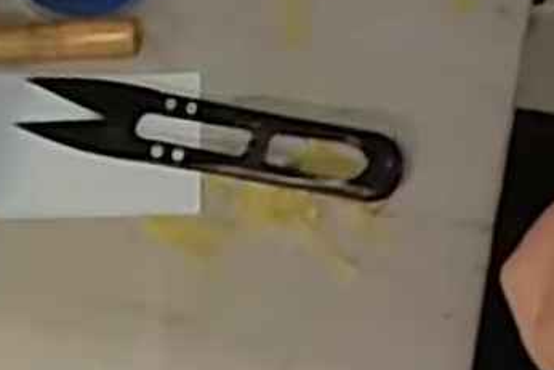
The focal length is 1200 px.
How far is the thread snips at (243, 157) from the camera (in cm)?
37.8
